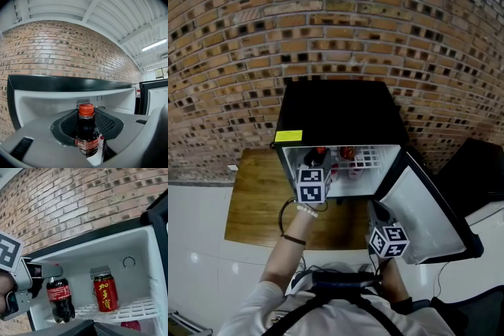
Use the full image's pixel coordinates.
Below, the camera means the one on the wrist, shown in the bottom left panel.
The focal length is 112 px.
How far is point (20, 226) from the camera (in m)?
0.893
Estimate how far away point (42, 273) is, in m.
0.230
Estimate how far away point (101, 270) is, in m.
0.454
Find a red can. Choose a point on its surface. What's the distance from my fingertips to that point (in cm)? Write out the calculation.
Where the fingertips would meet: pixel (90, 318), depth ≈ 10.7 cm
Red can: pixel (106, 291), depth ≈ 31.4 cm
Forward = object depth − fingertip depth = 31.4 − 10.7 = 20.7 cm
Right of the fingertips ≈ 3.2 cm
Down from the fingertips ≈ 2.1 cm
Straight-line distance = √(forward² + right² + down²) = √(20.7² + 3.2² + 2.1²) = 21.1 cm
